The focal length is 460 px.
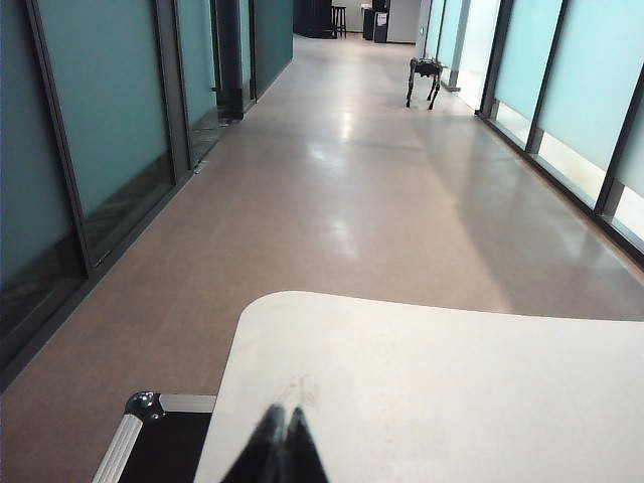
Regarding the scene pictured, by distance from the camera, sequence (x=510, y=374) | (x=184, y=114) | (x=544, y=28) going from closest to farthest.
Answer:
1. (x=510, y=374)
2. (x=184, y=114)
3. (x=544, y=28)

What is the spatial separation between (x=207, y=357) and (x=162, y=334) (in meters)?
0.180

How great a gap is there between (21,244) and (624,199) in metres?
2.310

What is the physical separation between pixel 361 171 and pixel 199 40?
1.118m

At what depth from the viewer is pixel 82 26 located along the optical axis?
4.508ft

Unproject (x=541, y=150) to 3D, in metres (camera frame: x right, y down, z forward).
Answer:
(1.297, -0.568, 2.818)

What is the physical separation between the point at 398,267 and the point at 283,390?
58.88 inches

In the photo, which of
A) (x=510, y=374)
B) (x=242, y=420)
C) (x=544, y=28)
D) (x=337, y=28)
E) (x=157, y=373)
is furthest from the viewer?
(x=337, y=28)

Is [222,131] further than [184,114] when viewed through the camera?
Yes

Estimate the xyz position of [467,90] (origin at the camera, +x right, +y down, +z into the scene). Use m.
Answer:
(1.257, -1.404, 4.212)

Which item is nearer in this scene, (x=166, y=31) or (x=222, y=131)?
(x=166, y=31)

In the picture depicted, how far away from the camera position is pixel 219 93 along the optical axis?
2.986m

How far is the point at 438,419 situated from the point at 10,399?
122.6 centimetres

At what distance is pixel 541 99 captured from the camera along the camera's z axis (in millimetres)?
2755

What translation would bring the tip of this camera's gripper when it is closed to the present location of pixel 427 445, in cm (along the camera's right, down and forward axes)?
(6.9, 8.6, 18.7)

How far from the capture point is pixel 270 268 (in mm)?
1720

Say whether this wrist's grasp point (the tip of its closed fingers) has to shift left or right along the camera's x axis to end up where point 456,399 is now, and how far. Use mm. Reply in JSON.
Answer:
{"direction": "right", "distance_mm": 96}

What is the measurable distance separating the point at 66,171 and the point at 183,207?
790 mm

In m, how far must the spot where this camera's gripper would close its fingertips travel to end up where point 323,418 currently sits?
0.213

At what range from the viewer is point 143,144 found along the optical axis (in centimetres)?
185.6

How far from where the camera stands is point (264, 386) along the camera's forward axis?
31.3 cm

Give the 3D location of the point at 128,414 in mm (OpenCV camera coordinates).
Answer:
(-253, 215, 576)

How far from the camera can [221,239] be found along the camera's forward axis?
1.885m

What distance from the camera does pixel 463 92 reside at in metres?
4.361

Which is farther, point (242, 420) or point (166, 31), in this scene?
point (166, 31)

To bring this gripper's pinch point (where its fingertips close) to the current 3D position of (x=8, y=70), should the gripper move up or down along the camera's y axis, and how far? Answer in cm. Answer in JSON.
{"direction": "up", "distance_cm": 44.6}

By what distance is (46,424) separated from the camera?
1075 mm
